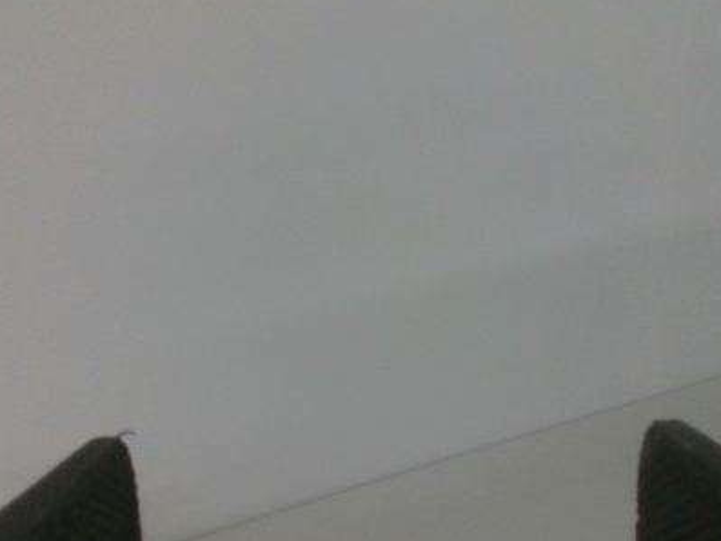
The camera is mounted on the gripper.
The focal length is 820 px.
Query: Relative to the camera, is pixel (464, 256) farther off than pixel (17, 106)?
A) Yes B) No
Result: A
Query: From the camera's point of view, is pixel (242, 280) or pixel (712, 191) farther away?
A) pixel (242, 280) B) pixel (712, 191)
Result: B
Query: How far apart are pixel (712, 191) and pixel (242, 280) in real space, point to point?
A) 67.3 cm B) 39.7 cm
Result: B
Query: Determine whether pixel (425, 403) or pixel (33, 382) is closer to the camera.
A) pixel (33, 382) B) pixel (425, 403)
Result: A
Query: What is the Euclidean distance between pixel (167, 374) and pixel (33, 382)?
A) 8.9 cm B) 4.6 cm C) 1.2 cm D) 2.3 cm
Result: A
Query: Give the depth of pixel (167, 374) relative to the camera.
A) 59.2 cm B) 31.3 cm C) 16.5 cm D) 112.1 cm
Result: A
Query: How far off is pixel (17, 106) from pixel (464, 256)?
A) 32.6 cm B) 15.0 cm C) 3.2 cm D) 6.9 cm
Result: A
